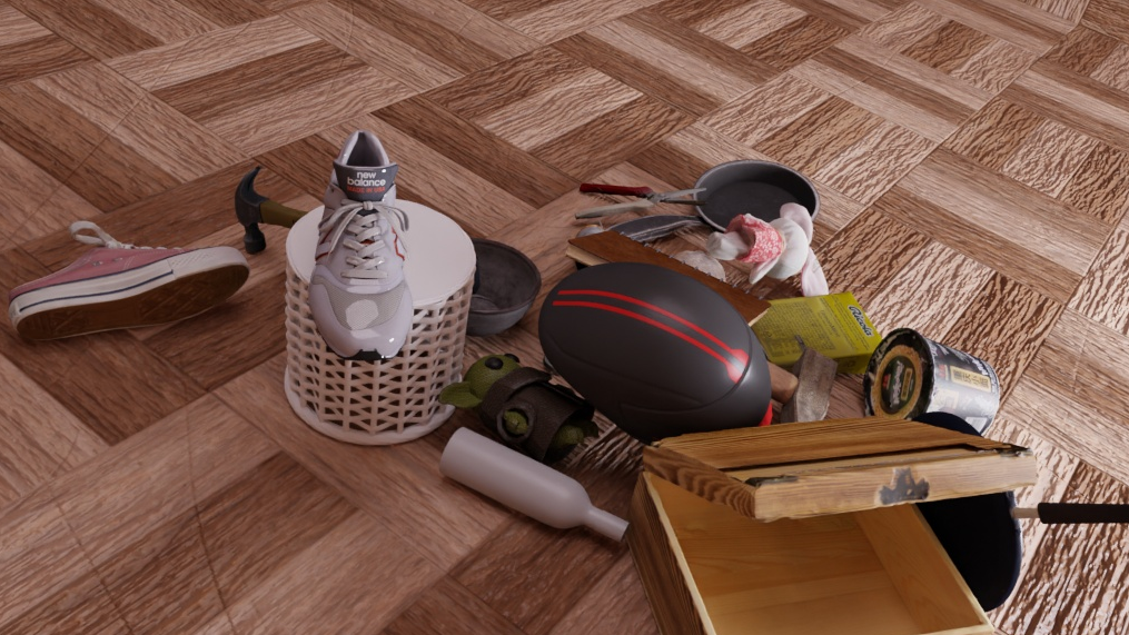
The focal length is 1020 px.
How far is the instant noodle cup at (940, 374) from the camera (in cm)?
120.8
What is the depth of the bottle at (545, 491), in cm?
101.7
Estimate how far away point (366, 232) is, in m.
0.866
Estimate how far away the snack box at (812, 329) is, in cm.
130.9
